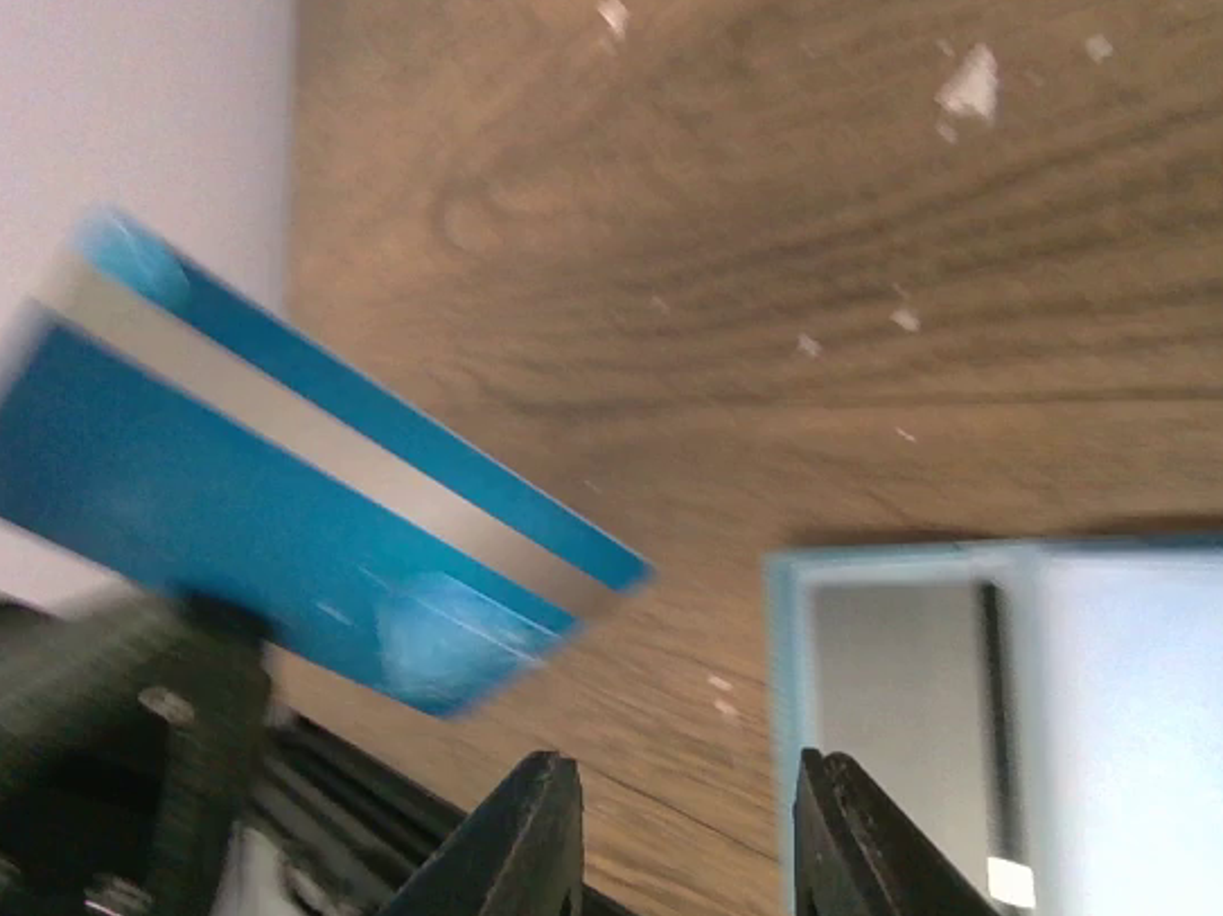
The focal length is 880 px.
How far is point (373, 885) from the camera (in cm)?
44.8
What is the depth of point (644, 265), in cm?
31.3
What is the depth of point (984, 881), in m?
0.206
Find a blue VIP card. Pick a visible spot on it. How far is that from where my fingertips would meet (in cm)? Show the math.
Where the fingertips would meet: at (689, 807), depth ≈ 9.5 cm
Blue VIP card: at (170, 434), depth ≈ 11.2 cm
Forward = object depth − fingertip depth = 11.2 − 9.5 = 1.7 cm
Right of the fingertips ≈ -6.6 cm
Down from the fingertips ≈ -4.2 cm
Distance = √(forward² + right² + down²) = √(1.7² + (-6.6)² + (-4.2)²) = 8.0 cm
